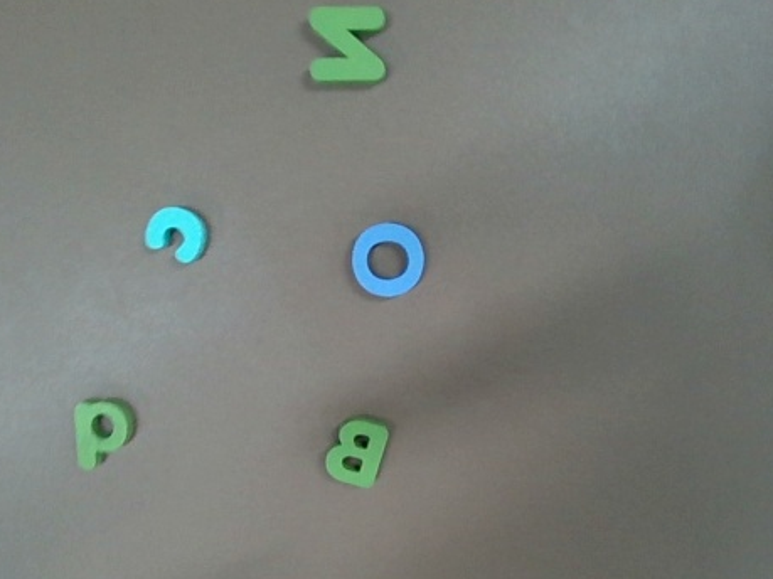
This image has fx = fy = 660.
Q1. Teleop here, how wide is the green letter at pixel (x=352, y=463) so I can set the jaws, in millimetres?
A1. 21 mm

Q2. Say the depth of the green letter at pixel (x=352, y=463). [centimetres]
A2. 31.7 cm

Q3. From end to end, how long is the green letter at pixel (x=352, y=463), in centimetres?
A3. 3.2 cm

